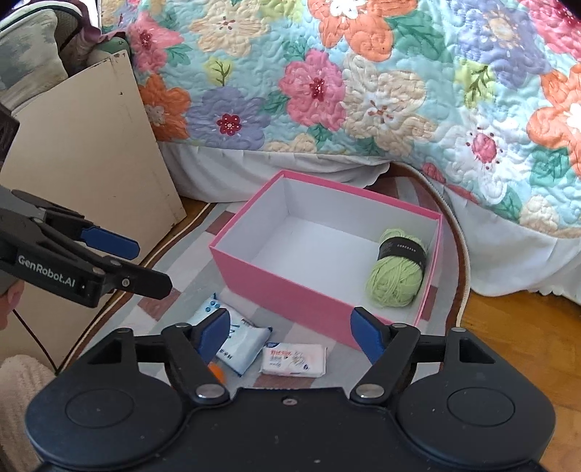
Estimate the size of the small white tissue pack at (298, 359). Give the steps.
True size ≈ 8.5 cm
Endpoints: (261, 358), (326, 361)
Size in pixels = √((326 - 261)² + (361 - 358)²) = 65 px
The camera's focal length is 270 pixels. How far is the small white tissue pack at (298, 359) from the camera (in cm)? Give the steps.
Distance from the camera = focal length × true size / size in pixels = 270 × 8.5 / 65 = 35.3 cm
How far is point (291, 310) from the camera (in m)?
0.366
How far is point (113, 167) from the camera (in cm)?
37.8
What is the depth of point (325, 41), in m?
0.314
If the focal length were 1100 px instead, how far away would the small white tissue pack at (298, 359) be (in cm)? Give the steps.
Distance from the camera = focal length × true size / size in pixels = 1100 × 8.5 / 65 = 143.8 cm
